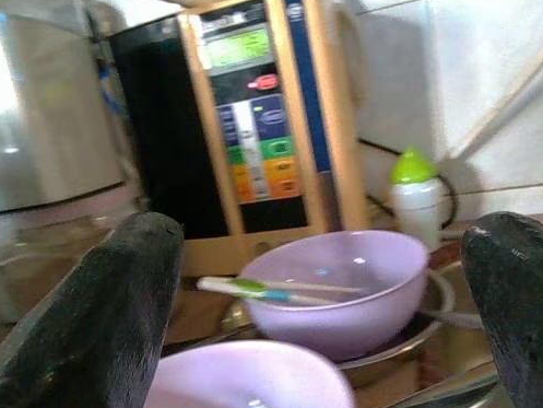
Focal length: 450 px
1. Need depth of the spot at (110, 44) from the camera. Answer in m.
0.455 m
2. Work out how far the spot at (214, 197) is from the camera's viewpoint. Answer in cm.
45.2 cm
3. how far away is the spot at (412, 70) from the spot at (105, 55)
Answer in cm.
34.1 cm
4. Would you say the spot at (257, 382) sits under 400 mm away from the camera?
yes
